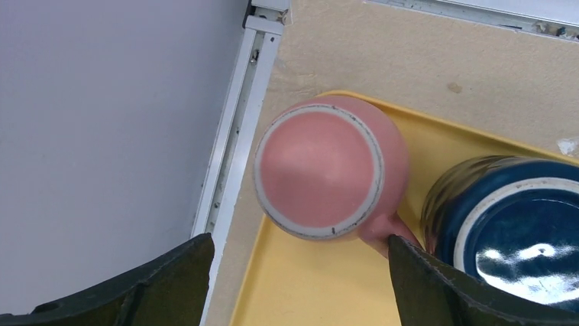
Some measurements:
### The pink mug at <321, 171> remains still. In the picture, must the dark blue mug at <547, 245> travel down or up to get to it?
Up

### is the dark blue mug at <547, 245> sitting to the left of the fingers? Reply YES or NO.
NO

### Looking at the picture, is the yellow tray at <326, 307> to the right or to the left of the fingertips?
Right

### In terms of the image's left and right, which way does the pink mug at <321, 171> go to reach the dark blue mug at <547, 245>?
Right

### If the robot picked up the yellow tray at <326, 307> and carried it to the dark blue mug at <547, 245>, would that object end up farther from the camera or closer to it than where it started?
Closer

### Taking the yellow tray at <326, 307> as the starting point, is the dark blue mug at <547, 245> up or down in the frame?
Up

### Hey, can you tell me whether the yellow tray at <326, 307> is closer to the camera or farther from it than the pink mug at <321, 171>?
Farther

